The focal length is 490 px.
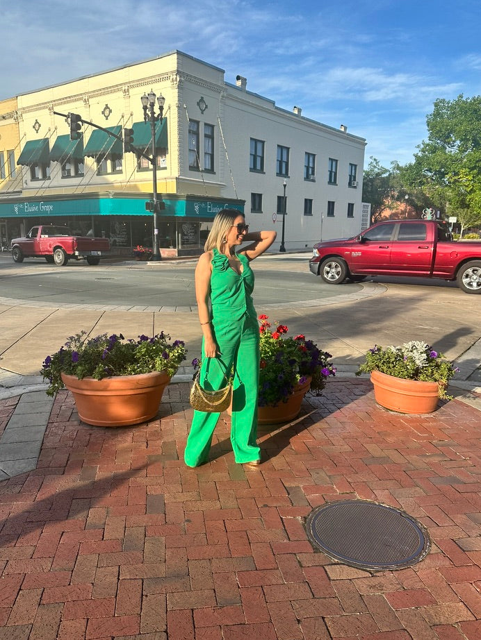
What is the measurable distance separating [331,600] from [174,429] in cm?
224

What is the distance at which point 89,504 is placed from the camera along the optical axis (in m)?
3.12

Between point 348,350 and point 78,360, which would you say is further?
point 348,350

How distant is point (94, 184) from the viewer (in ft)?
104

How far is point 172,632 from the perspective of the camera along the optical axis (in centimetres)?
214

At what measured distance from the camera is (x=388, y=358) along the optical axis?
4895mm

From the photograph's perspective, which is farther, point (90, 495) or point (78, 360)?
point (78, 360)

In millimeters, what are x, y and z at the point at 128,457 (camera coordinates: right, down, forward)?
(-866, 1065, 3760)

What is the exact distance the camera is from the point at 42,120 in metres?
34.7

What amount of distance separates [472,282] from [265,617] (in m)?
12.8

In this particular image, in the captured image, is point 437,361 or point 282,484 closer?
point 282,484

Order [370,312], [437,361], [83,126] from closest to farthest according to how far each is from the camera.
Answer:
[437,361], [370,312], [83,126]

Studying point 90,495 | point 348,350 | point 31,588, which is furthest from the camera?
point 348,350

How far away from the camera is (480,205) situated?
29982mm

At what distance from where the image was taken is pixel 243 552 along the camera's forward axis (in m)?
2.69

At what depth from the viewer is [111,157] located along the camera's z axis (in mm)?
31120

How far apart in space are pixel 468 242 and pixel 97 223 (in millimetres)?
23661

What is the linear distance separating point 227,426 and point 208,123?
95.7 feet

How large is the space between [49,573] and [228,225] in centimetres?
225

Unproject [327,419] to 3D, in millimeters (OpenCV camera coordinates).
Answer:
(816, 942, 4627)

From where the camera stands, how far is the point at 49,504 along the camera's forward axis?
3.11 metres

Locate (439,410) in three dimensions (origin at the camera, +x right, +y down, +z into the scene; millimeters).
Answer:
(1973, 899, 4874)

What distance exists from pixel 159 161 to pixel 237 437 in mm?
28351
